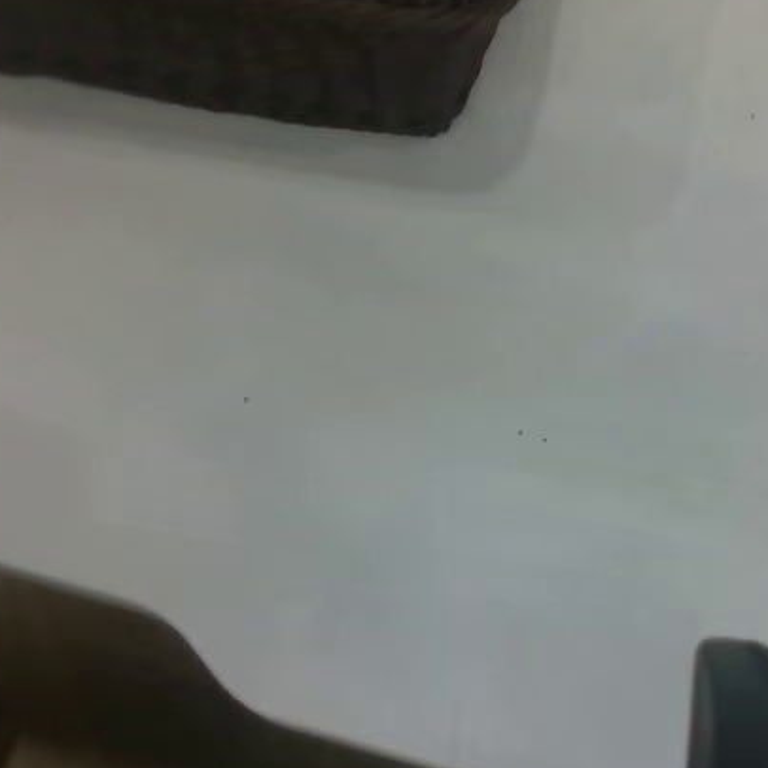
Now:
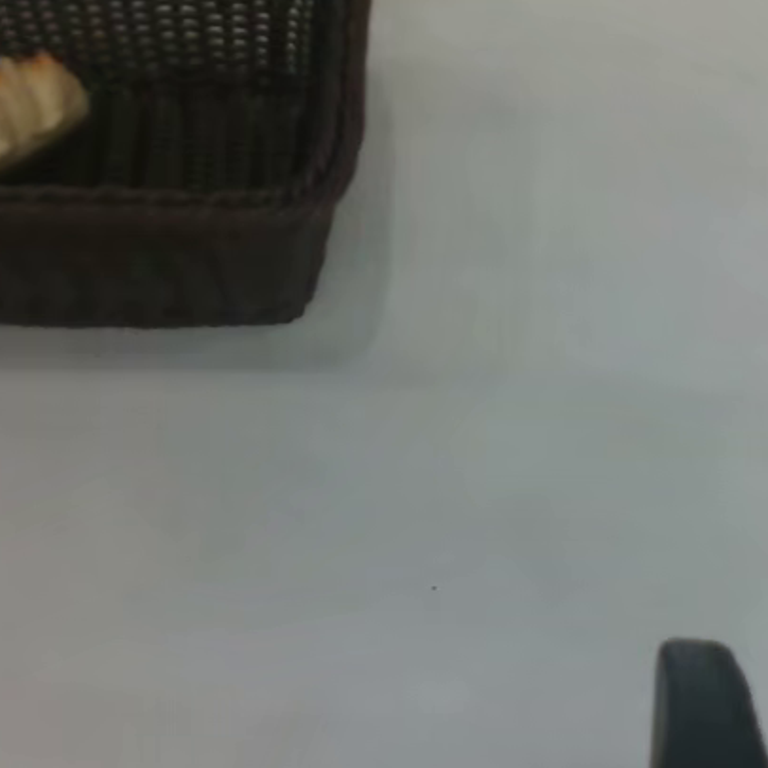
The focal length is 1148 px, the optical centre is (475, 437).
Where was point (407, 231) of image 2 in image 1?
[571, 53]
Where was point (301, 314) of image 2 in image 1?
[446, 130]
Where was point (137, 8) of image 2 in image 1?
out of view
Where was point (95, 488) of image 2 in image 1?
[218, 283]
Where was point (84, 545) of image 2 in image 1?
[201, 339]
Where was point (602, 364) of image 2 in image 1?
[756, 229]
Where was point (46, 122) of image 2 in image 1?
out of view
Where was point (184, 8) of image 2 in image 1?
out of view
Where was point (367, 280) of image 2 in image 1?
[521, 102]
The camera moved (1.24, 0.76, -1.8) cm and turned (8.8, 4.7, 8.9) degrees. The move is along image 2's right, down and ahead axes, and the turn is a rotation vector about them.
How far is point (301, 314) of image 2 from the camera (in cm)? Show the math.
Same point in image 1: (446, 130)
Lens distortion: small
Without the rotation = (446, 130) rotated by (-8.8, -4.7, -8.9) degrees = (321, 326)
Parallax in x = 321 − 301 = 20 px
Pixels from centre = 321 − 475 = -154 px
Depth = (focal length × move right − pixels from centre × move ahead) ÷ parallax = (1148 × 1.24 − (-154) × (-1.8)) ÷ 20 = (1423.52 − 277.2) ÷ 20 = 1146.32 ÷ 20 = 57.3 cm
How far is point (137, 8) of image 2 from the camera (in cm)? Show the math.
Same point in image 1: out of view, so can't triangulate
Depth by eye ≈ 59.8 cm
